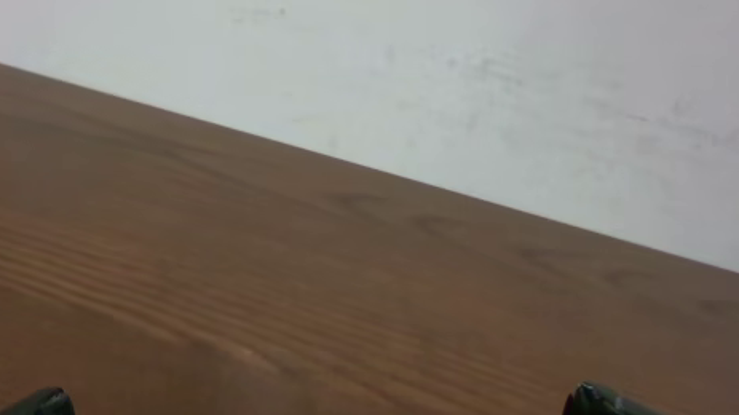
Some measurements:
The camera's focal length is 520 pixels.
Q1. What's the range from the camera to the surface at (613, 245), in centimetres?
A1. 61.8 cm from the camera.

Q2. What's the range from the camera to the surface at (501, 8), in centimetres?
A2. 53.1 cm from the camera.

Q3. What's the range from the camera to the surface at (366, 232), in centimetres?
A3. 49.1 cm from the camera.

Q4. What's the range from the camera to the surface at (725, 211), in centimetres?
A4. 60.6 cm from the camera.

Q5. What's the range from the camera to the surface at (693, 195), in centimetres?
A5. 60.0 cm from the camera.

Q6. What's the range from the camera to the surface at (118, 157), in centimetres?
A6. 48.0 cm from the camera.

